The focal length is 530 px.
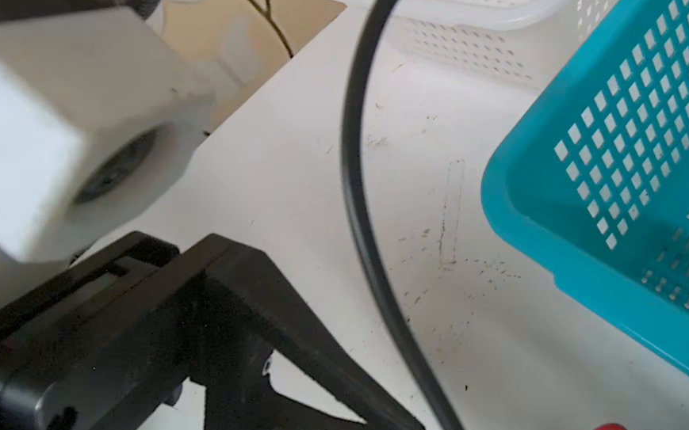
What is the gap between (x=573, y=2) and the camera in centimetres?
27.8

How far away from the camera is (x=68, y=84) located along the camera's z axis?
0.09m

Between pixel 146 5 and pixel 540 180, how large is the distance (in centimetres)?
17.4

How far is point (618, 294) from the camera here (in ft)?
0.55

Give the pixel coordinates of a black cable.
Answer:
(355, 194)

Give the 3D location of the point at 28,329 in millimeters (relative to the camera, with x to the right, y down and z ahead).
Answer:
(-68, 25, 145)

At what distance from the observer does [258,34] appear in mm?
672

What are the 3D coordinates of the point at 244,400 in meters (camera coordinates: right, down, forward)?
(-0.030, 0.058, 0.189)

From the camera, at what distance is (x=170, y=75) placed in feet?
0.34

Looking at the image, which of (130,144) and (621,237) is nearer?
(130,144)

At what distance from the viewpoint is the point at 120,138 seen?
0.09 meters

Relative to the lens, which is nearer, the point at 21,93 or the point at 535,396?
the point at 21,93

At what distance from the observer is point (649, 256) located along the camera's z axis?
0.27 m

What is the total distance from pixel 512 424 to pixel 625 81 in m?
0.18

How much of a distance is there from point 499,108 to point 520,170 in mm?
187

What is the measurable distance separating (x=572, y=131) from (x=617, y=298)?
98 millimetres

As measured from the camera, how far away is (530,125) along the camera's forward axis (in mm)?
231

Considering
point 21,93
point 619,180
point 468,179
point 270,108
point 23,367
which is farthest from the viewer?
point 270,108
